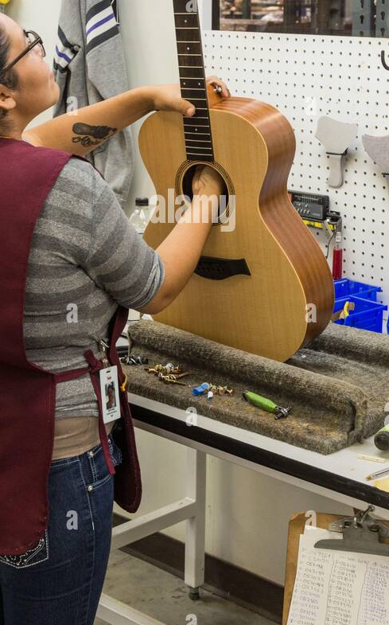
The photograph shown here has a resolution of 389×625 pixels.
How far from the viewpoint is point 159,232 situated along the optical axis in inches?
83.6

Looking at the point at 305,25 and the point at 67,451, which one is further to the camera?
the point at 305,25

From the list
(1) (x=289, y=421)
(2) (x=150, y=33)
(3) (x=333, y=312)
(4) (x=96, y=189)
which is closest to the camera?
(4) (x=96, y=189)

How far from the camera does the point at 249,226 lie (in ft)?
6.30

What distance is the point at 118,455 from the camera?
5.76 feet

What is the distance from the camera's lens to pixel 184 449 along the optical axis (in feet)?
9.55

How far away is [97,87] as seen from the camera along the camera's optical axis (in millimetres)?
2787

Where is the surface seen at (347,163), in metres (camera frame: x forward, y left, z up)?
(2.34, -0.34, 0.33)

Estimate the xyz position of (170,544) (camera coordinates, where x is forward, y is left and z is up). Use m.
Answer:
(3.09, 0.07, -0.66)

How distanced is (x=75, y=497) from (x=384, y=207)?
104 centimetres

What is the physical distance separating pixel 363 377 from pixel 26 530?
2.26ft

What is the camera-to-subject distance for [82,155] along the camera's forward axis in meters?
2.06

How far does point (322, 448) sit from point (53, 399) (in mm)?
463

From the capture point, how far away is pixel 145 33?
278 cm

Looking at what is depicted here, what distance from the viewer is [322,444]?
5.65ft

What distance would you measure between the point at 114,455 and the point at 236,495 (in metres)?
1.15

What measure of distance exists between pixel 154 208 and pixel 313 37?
22.2 inches

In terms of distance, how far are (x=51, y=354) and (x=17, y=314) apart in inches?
4.1

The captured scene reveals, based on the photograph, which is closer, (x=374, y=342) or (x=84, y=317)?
(x=84, y=317)

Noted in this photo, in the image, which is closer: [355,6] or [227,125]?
[227,125]

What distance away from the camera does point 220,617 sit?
2.82 metres

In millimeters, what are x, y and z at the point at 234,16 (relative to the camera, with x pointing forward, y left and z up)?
(2592, -98, 726)

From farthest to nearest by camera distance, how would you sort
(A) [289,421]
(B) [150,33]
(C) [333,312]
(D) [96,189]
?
(B) [150,33]
(C) [333,312]
(A) [289,421]
(D) [96,189]
